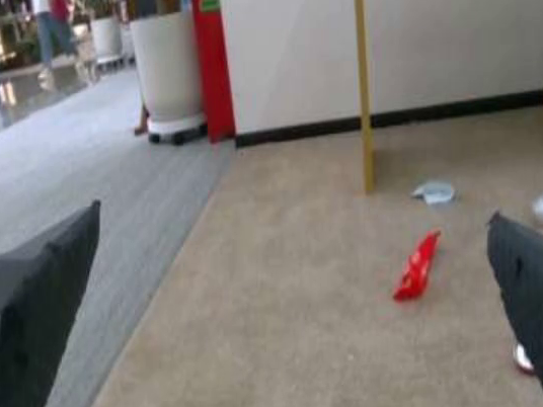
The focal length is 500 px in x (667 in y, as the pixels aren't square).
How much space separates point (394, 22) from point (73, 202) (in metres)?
1.42

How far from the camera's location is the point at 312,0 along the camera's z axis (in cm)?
206.3

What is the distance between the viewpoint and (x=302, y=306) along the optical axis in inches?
43.43

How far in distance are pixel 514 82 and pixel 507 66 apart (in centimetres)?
5.7

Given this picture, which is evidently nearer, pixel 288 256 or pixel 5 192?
pixel 288 256

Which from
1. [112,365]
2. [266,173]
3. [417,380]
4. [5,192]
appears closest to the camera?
[417,380]

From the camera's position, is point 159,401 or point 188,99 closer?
point 159,401

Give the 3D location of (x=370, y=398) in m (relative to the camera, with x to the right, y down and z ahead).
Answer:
(0.167, 0.249, 0.837)

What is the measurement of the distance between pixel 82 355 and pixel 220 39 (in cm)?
145.3

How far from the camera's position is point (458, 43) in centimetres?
201.2

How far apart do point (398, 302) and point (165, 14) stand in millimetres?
1803

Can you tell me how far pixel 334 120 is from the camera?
2.16 m

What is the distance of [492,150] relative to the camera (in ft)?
5.53

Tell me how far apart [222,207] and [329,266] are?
1.847ft

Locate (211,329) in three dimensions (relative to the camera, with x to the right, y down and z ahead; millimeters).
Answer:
(-134, 210, 1086)

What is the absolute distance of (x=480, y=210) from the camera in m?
1.34

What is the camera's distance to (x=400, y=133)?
6.583 ft

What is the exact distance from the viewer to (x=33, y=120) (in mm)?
3976

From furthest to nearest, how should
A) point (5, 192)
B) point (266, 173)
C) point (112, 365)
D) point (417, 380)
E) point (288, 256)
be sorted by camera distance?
point (5, 192)
point (266, 173)
point (288, 256)
point (112, 365)
point (417, 380)

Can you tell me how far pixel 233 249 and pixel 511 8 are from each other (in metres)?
1.34

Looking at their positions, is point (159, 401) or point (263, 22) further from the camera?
point (263, 22)

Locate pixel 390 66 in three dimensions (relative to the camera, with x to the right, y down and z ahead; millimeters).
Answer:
(486, -419, 2074)

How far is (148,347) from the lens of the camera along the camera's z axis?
1066 millimetres
